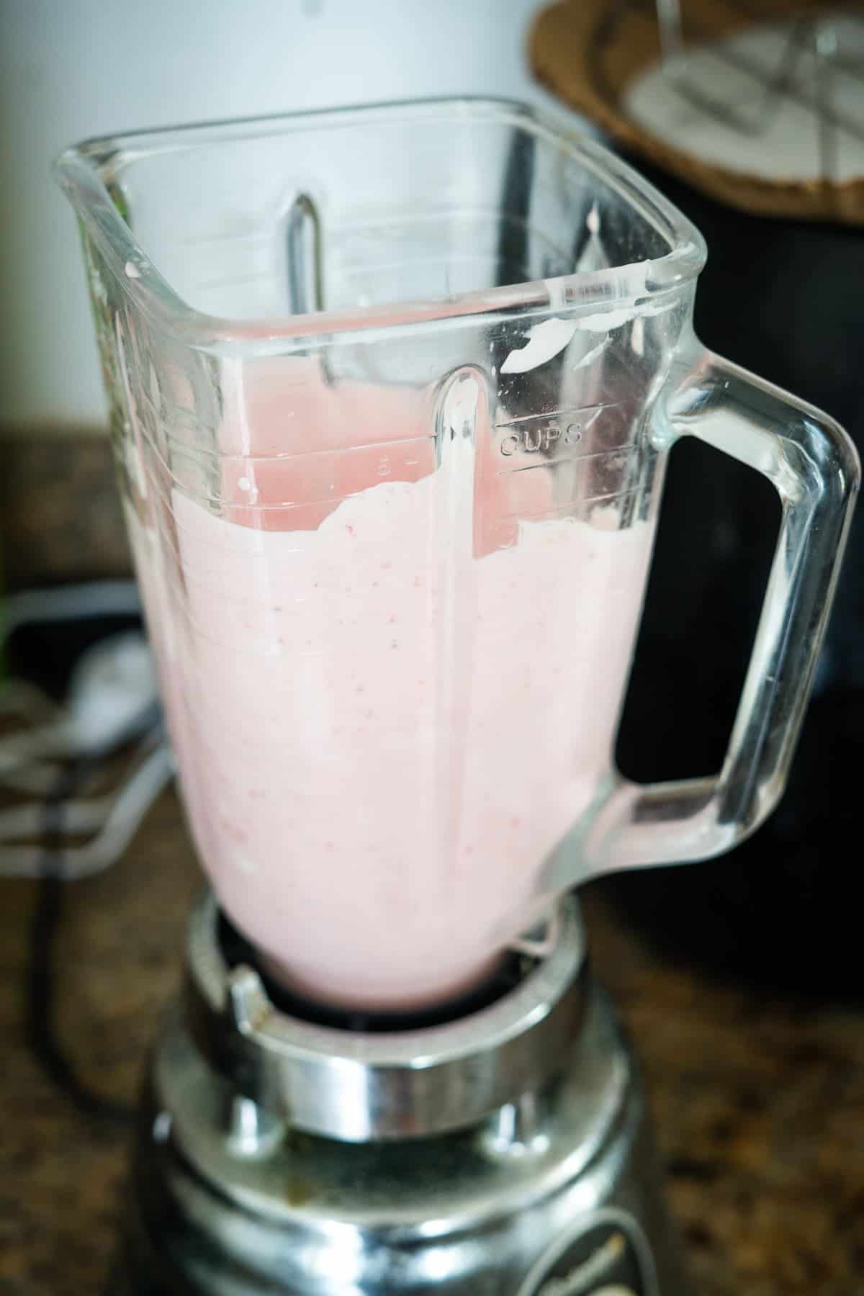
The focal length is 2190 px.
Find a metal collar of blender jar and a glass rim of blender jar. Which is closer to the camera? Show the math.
Metal collar of blender jar: pixel (382, 1062), depth ~ 58.5 cm
Glass rim of blender jar: pixel (381, 319), depth ~ 49.5 cm
Depths: 49.5 < 58.5
Closer: glass rim of blender jar
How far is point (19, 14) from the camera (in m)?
0.841
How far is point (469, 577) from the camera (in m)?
0.537
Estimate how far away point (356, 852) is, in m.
0.573
